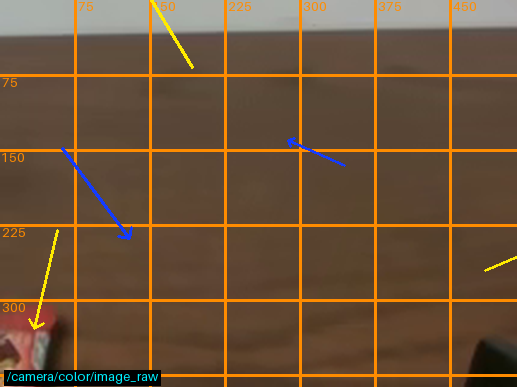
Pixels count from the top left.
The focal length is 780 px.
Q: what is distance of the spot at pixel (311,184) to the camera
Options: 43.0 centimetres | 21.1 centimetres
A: 43.0 centimetres
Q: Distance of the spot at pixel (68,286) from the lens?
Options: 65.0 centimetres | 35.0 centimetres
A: 35.0 centimetres
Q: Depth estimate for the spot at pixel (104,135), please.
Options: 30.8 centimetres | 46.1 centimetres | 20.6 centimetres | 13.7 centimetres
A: 46.1 centimetres
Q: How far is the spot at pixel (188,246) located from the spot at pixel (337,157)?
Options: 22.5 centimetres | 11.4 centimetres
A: 11.4 centimetres
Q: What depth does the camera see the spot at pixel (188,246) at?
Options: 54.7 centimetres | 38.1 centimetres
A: 38.1 centimetres
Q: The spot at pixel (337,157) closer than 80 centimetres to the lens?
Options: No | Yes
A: Yes
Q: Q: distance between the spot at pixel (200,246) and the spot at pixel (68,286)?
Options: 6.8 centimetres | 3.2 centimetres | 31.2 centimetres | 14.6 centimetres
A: 6.8 centimetres
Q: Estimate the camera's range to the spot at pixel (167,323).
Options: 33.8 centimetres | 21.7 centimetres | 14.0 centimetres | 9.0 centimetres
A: 33.8 centimetres
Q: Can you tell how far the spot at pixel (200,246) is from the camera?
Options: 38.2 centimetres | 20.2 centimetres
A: 38.2 centimetres
